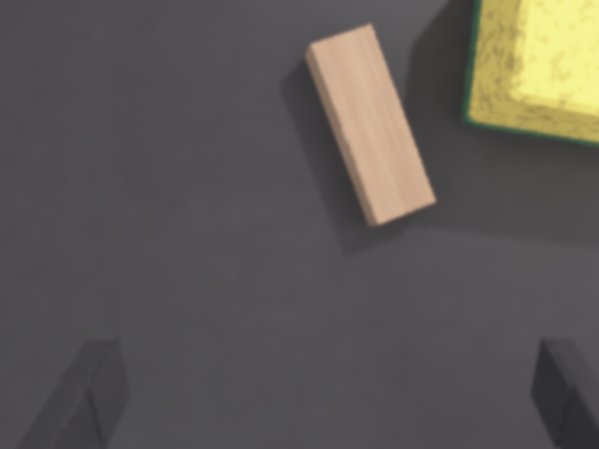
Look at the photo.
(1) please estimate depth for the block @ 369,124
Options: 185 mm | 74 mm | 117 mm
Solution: 185 mm
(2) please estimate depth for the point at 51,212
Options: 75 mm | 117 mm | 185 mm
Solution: 185 mm
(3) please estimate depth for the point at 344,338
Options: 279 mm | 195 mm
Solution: 195 mm
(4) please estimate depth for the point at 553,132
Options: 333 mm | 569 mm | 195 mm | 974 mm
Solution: 195 mm
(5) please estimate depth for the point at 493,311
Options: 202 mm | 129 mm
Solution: 202 mm
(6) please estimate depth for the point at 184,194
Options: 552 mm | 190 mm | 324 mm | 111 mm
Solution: 190 mm
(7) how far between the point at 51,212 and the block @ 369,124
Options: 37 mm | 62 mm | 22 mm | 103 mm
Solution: 103 mm
